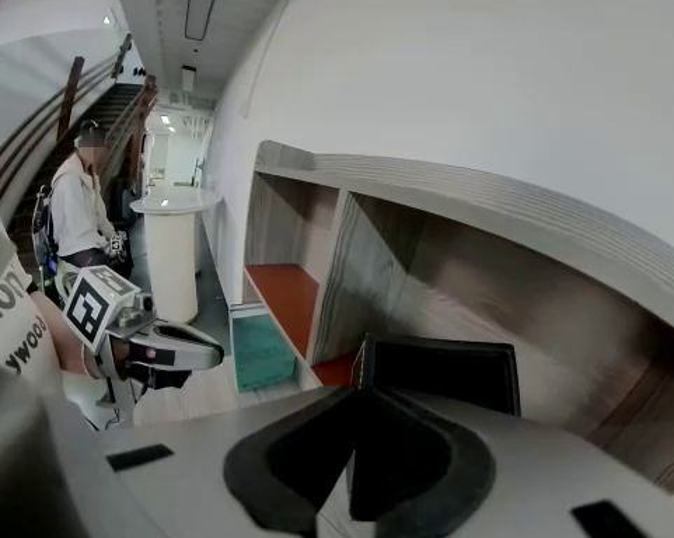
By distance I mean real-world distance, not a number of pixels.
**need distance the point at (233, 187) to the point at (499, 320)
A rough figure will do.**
About 1431 millimeters.

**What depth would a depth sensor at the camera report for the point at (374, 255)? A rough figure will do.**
Its depth is about 230 millimeters.

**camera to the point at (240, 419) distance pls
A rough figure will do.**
Roughly 63 millimeters.

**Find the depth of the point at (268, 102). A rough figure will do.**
Estimated at 778 millimeters.

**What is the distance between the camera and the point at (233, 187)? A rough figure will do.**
About 1220 millimeters from the camera.

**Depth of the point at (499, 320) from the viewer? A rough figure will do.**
The point at (499, 320) sits about 185 millimeters away.

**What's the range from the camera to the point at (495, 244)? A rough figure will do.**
The point at (495, 244) sits about 188 millimeters away.

